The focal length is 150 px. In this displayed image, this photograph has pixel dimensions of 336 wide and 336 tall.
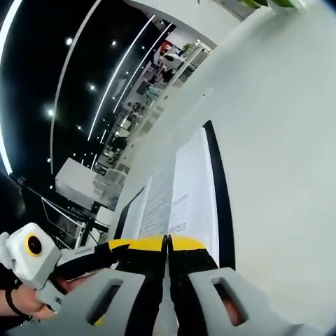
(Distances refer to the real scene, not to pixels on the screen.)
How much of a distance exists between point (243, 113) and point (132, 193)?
1.558 feet

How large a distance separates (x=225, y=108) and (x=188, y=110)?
0.22 meters

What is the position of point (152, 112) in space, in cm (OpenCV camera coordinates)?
(-27.5, -99.4, 250.0)

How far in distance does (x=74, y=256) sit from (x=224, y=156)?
0.802 feet

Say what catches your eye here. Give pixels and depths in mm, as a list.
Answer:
- page (193, 189): 196 mm

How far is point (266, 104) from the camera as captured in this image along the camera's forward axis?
0.15 m

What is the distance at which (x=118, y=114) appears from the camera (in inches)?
201.99

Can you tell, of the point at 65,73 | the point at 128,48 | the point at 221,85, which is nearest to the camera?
the point at 221,85

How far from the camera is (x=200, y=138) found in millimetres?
261

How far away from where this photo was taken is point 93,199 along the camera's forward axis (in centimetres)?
393.7

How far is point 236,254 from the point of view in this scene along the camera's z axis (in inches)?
3.90

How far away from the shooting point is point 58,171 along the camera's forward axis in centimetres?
397.9

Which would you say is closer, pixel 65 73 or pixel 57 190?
pixel 65 73

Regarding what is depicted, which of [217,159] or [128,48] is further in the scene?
[128,48]

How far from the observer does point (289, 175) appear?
9.1cm

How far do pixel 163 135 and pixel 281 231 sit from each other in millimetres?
540

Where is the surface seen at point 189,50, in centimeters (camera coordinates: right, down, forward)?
(70.3, -361.3, 343.1)

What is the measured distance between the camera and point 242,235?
106mm
